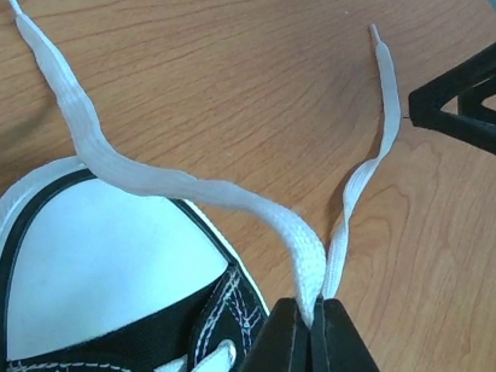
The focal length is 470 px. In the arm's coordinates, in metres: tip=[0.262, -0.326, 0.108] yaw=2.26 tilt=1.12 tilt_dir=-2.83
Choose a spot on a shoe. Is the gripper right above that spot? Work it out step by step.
Shoe: at (116, 315)
Where the gripper would land: (183, 364)
Offset right in the image ≈ -0.022 m
Offset up in the image ≈ 0.011 m
Image right, in the arm's axes = (cos(yaw), sin(yaw)) = (cos(2.26), sin(2.26)) = (-0.636, 0.772)
Image up, in the arm's axes = (-sin(yaw), cos(yaw)) = (-0.772, -0.636)
Move = offset right · image right + offset up · image up = -0.022 · (-0.636, 0.772) + 0.011 · (-0.772, -0.636) = (0.005, -0.024) m
New position = tip + move = (0.262, -0.326) + (0.005, -0.024) = (0.267, -0.350) m
Distance to move = √(0.005² + (-0.024)²) = 0.025 m
Lined up (within 0.02 m)? 0.025 ≥ 0.02, so no
